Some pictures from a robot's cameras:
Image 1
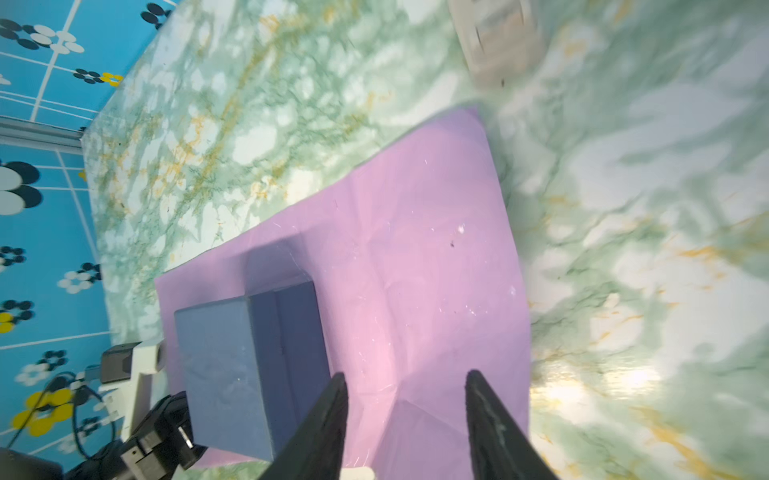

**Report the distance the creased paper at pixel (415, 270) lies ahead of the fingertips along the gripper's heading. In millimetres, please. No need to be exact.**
132 mm.

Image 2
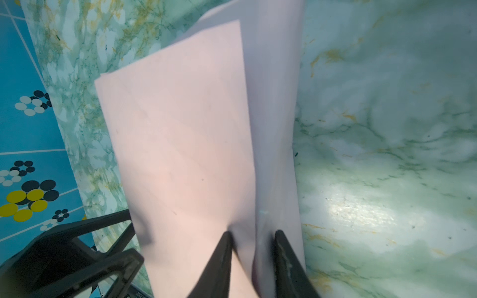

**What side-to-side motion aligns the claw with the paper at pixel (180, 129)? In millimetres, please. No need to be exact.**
Estimate: 35 mm to the left.

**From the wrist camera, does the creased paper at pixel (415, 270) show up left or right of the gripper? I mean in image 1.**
Pretty sure it's right.

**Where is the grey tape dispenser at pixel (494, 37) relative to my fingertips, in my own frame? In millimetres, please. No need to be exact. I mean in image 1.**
Approximately 55 mm to the right, 114 mm up and 132 mm forward.

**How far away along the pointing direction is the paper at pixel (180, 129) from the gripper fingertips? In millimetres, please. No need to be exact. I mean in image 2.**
Something like 18 mm.

